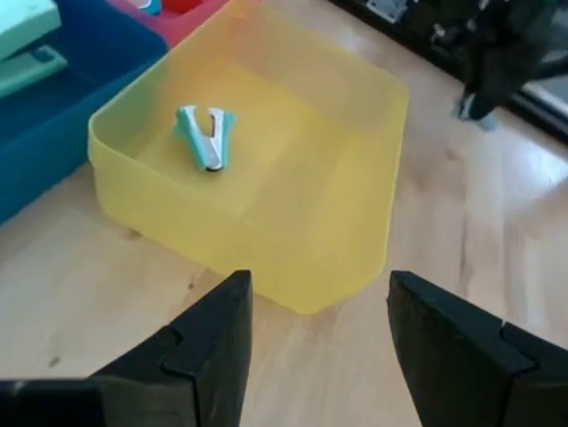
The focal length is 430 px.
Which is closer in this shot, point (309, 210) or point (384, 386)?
point (384, 386)

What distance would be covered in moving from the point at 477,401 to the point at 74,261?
0.237 metres

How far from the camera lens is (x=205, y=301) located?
0.283 ft

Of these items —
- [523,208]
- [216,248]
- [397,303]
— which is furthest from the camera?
[523,208]

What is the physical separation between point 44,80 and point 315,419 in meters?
0.311

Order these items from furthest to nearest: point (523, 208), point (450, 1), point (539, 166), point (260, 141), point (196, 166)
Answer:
1. point (539, 166)
2. point (523, 208)
3. point (450, 1)
4. point (260, 141)
5. point (196, 166)

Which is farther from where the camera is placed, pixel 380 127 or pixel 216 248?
pixel 380 127

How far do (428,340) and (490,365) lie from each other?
20mm

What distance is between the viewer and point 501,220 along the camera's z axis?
456 millimetres

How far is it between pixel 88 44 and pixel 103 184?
14.6 centimetres

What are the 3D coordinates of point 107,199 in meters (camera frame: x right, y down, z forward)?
(-0.109, -0.009, 0.262)

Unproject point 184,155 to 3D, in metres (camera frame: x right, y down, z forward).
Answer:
(-0.077, -0.045, 0.332)

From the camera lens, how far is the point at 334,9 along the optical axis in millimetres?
636

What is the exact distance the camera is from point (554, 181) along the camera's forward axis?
571mm

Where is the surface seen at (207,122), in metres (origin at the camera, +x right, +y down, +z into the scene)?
(-0.064, -0.076, 0.357)

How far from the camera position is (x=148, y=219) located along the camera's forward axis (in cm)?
26.1

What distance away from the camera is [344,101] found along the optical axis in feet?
1.402

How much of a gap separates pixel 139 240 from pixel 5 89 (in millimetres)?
151

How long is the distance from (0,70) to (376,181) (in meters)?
0.285

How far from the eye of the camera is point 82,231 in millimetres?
262

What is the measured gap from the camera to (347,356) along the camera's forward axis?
28.0 centimetres

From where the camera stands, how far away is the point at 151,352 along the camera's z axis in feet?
0.215

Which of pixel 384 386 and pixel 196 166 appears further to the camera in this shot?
pixel 196 166
